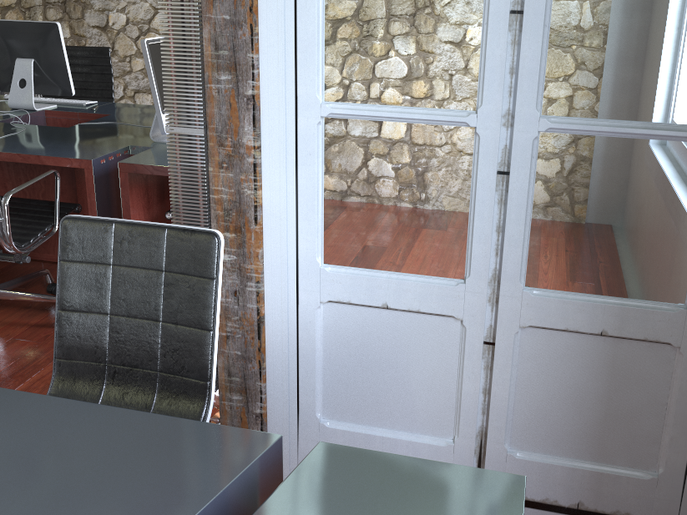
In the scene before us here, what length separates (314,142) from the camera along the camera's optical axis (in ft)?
6.31

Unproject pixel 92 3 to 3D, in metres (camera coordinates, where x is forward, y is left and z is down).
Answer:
(5.15, 1.76, -1.78)

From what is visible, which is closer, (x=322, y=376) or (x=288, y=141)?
(x=288, y=141)

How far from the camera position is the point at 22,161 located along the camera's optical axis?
3222mm

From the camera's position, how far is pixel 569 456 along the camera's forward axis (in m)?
2.06

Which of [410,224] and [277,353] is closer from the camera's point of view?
[410,224]

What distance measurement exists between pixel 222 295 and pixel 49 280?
1.76 meters

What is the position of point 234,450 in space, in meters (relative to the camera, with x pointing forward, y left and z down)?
(1.39, 0.20, 0.35)

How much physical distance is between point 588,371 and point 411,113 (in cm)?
83

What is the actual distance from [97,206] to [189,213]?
4.22ft

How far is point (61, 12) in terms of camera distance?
523 centimetres

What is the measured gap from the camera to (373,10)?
1778 mm

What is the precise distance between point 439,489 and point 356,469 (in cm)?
15

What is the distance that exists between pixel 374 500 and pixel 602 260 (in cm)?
92

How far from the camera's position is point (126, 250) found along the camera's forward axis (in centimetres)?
181

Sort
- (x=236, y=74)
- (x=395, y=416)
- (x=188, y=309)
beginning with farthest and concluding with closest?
(x=395, y=416) > (x=236, y=74) > (x=188, y=309)

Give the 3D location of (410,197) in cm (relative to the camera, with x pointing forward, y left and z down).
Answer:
(192, -17, -16)

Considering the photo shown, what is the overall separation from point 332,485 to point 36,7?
5037 millimetres

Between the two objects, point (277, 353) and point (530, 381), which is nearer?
point (530, 381)

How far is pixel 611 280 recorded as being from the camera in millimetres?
1852

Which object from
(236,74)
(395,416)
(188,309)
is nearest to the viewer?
(188,309)

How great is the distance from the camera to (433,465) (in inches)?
53.1

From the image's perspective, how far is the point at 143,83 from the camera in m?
5.26
